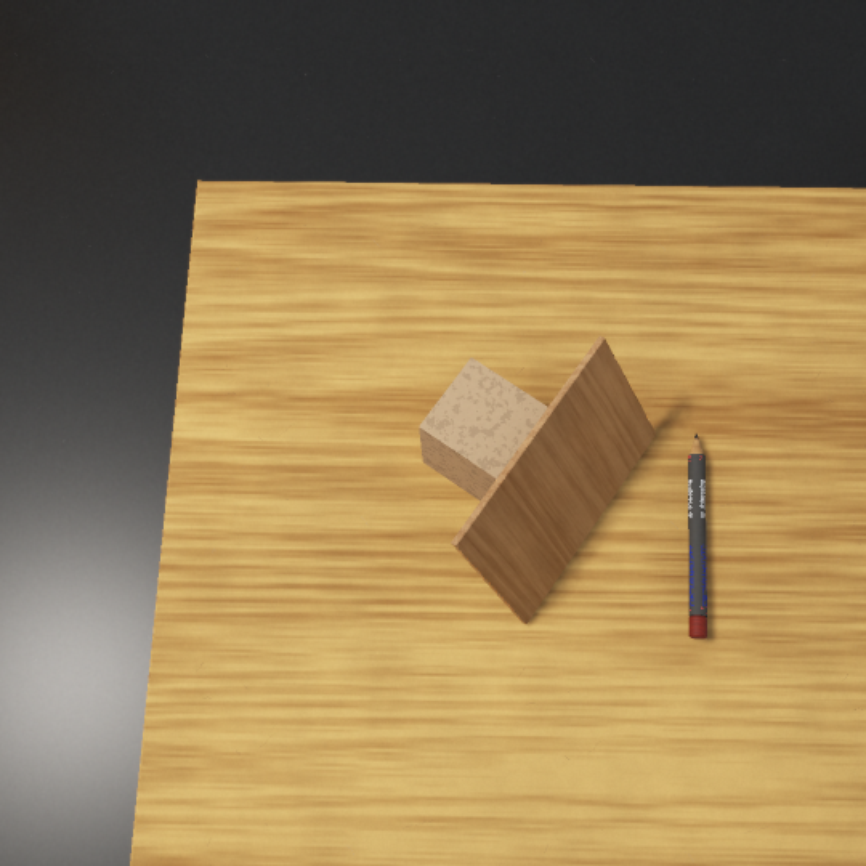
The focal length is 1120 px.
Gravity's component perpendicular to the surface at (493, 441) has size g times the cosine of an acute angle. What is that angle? 0°
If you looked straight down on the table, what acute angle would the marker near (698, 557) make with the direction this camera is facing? 8°
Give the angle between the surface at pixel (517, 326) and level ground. 0°
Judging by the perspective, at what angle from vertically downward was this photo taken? 18°
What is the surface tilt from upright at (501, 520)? 31°
